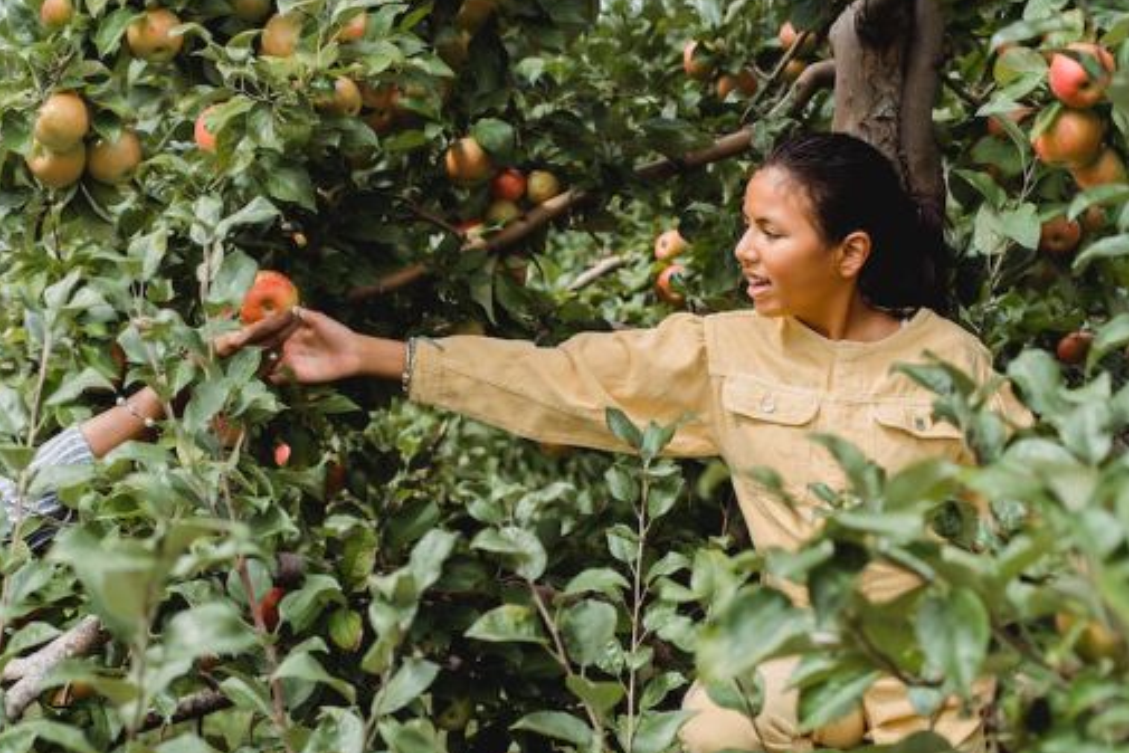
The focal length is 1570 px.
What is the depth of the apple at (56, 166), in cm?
173.8
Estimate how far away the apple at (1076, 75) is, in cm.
148.8
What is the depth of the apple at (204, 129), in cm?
173.5
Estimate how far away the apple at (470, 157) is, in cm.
211.9
